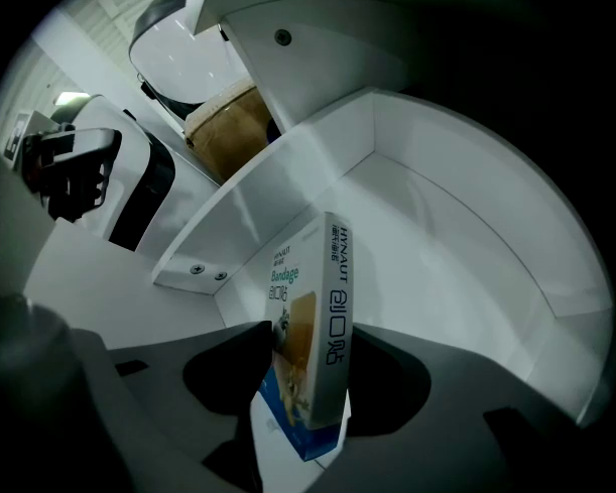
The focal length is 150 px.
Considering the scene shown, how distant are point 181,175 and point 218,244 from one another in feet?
1.863

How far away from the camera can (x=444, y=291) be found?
0.347 ft

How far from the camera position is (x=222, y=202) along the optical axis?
0.114 meters

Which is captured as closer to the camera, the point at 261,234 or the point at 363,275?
the point at 363,275

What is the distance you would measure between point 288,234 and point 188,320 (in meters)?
0.143

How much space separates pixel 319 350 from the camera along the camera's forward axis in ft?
0.210

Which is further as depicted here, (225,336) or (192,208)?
(192,208)

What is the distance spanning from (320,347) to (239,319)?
13.1 cm

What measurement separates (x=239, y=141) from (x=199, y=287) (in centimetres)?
21.1

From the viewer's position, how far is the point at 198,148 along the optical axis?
0.539ft

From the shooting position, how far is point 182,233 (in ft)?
0.366

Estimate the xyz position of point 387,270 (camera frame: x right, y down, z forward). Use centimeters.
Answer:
(7.4, 2.2, 13.0)

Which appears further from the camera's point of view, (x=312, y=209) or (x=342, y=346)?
(x=312, y=209)

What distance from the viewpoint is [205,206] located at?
11.3 centimetres

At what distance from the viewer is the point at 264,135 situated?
0.200 meters

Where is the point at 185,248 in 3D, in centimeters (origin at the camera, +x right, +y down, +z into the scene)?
(-11.1, 0.2, 11.4)

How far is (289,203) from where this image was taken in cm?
16.0

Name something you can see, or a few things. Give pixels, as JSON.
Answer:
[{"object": "open white drawer", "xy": [457, 224]}]
